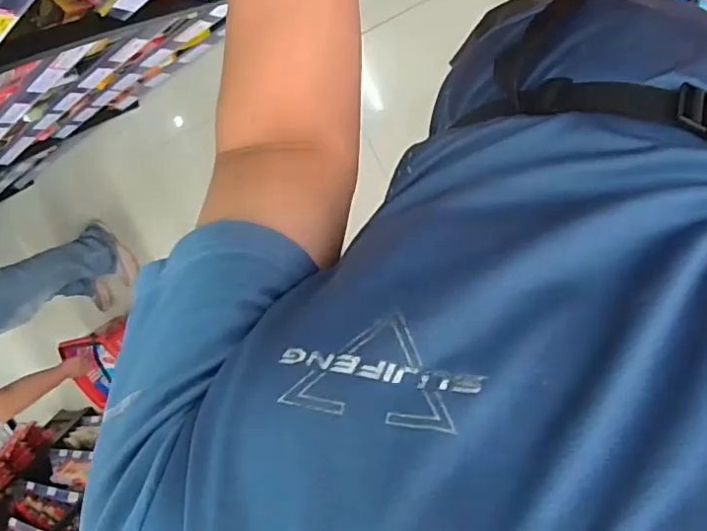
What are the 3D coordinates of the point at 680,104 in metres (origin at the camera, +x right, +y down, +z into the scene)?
(0.175, -0.082, 0.284)

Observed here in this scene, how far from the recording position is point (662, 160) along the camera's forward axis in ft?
0.864

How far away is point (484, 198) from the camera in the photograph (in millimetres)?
278

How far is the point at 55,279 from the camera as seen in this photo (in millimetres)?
1766

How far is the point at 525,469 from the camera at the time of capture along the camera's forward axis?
0.594 feet

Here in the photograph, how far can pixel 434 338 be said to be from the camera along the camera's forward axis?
0.220 metres

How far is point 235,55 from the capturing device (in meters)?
0.324

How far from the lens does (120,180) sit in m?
2.208

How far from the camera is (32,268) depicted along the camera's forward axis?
1.633 metres

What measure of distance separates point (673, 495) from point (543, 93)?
0.798ft

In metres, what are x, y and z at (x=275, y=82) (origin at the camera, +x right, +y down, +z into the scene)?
(-0.044, -0.096, 0.316)

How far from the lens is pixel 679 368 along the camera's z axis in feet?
0.657

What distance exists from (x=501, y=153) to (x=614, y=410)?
0.159 meters

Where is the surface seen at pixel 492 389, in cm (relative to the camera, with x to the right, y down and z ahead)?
(4.6, 4.4, 20.4)
